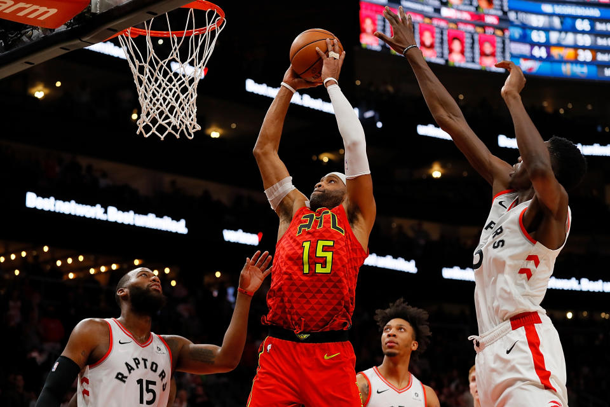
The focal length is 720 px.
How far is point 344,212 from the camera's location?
4.44m

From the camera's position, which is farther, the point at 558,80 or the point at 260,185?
the point at 558,80

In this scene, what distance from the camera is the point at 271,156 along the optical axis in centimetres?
465

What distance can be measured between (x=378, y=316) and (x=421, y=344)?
1.47 ft

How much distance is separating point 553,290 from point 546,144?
63.3 ft

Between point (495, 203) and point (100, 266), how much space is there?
57.1 ft

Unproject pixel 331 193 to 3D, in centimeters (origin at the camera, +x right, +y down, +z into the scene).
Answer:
(16, -6, 448)

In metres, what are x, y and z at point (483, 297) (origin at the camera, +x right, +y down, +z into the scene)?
(0.90, 0.48, 3.65)

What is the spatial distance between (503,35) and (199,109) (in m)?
8.84

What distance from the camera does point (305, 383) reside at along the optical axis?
3975 mm

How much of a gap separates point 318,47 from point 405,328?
104 inches

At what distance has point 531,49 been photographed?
19.9m

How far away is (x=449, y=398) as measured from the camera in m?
15.0

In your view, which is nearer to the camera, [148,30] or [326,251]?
[326,251]

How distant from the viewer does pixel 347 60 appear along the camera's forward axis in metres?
22.2

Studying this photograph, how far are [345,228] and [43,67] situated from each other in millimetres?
16553

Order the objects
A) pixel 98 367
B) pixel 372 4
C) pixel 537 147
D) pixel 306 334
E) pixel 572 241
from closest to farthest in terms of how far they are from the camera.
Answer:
pixel 537 147 → pixel 306 334 → pixel 98 367 → pixel 372 4 → pixel 572 241

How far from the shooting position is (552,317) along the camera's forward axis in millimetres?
25266

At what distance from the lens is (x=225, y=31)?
71.6 ft

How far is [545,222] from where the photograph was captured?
3.46 meters

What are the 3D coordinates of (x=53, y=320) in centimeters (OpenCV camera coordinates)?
(-429, 199, 1233)

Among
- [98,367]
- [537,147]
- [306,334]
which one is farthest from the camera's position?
[98,367]

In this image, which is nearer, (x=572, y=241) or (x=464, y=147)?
(x=464, y=147)
